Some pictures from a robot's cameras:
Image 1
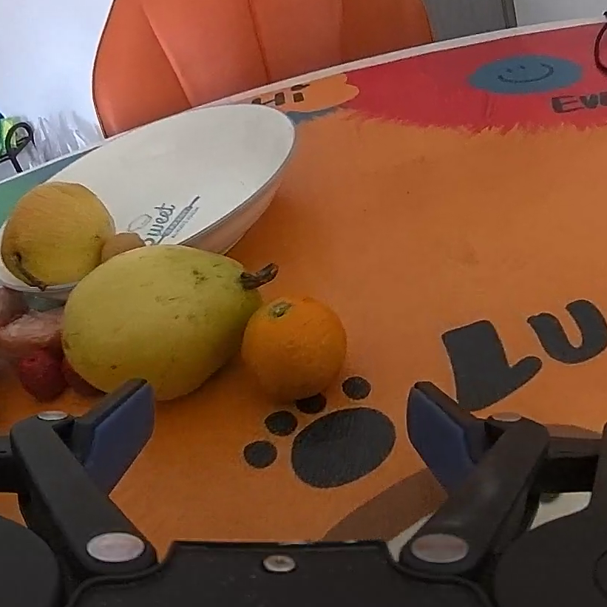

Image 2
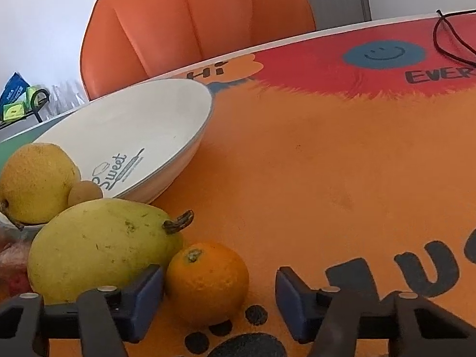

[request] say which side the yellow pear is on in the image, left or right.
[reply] left
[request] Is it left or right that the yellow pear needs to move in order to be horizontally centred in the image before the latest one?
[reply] right
